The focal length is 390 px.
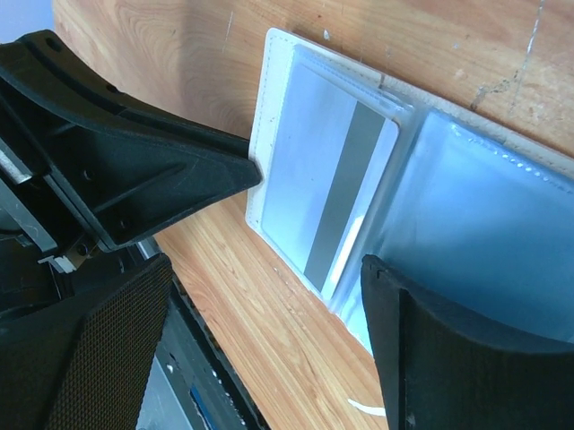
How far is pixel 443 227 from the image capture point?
0.12 meters

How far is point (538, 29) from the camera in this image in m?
0.10

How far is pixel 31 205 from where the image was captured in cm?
16.9

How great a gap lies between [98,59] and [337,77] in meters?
0.32

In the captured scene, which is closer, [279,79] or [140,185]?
[279,79]

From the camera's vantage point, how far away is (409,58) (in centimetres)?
12.3

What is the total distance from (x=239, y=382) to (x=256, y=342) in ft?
0.21

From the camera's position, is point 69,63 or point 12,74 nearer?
point 12,74

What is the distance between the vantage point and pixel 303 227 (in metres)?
0.17

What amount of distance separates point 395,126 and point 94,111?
5.04 inches

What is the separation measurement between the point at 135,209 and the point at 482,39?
162 millimetres

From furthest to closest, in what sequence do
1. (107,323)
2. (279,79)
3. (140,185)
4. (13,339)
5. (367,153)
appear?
1. (140,185)
2. (279,79)
3. (367,153)
4. (107,323)
5. (13,339)

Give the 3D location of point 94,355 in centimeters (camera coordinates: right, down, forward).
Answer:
(-4.4, 3.2, 8.7)

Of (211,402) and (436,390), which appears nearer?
(436,390)

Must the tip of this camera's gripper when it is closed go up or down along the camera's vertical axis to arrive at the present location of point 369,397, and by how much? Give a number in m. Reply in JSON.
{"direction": "down", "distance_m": 0.064}

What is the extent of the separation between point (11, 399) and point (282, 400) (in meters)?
0.20

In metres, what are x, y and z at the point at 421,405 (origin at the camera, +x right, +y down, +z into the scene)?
(0.030, 0.043, 0.087)

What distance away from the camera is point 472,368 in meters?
0.06

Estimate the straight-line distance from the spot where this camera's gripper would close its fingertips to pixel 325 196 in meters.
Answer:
0.04

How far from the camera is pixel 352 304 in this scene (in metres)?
0.16

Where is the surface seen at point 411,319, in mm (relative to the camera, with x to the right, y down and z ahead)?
(30, 25, 93)

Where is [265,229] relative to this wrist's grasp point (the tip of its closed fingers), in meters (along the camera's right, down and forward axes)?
(-0.003, -0.011, 0.047)

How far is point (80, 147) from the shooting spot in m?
0.17

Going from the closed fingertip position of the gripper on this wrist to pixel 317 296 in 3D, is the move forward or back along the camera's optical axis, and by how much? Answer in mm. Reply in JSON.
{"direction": "forward", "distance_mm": 29}

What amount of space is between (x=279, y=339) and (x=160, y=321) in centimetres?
10.4

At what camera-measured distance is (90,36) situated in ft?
1.22

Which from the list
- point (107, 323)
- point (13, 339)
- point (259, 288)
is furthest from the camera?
point (259, 288)
